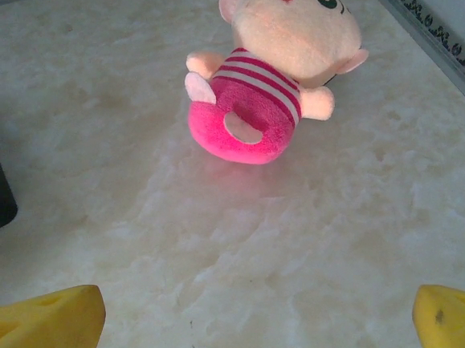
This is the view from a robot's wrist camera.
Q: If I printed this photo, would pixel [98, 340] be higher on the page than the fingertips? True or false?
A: False
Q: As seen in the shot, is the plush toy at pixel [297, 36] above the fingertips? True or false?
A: True
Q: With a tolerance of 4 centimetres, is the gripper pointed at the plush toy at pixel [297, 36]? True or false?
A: False
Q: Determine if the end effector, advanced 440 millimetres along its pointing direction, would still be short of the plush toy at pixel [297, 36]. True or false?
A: False
